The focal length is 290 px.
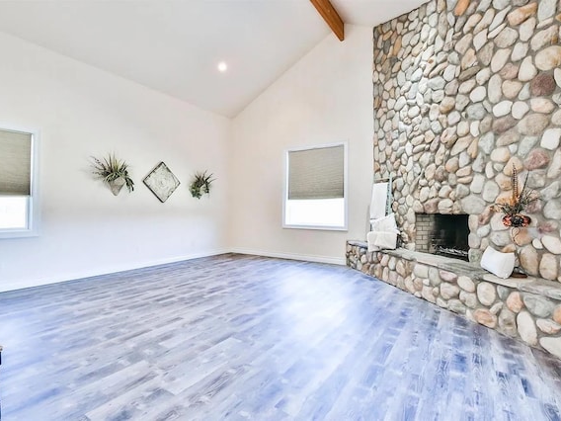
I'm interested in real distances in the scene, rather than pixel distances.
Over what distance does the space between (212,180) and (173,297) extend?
382cm

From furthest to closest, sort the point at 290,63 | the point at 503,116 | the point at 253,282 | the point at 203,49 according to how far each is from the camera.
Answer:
1. the point at 290,63
2. the point at 203,49
3. the point at 253,282
4. the point at 503,116

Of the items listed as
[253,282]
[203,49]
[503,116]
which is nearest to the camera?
[503,116]

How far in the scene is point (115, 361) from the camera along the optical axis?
2.28m

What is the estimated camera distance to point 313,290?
13.7 feet

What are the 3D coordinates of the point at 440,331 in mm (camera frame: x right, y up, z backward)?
(1547, -1170, -2770)

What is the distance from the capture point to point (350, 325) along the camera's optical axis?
2918 millimetres

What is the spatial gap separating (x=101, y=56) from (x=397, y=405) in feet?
19.9

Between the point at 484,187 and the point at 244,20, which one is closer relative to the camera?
the point at 484,187

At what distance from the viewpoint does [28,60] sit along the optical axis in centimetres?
437

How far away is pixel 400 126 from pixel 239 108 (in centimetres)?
409

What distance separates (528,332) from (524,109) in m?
2.17

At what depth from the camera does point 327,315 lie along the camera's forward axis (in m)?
3.19

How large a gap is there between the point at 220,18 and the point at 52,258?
4.68m

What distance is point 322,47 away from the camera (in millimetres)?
6169

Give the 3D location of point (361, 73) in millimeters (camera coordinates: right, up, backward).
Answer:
(1604, 2674, -5660)

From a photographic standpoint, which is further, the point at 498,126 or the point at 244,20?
the point at 244,20

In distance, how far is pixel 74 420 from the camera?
1.65 meters

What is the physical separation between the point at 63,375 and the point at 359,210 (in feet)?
15.9

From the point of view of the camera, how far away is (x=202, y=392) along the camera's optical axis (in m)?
1.88

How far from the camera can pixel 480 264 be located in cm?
334

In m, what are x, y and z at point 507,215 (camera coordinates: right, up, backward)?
(2.33, -0.06, -2.91)
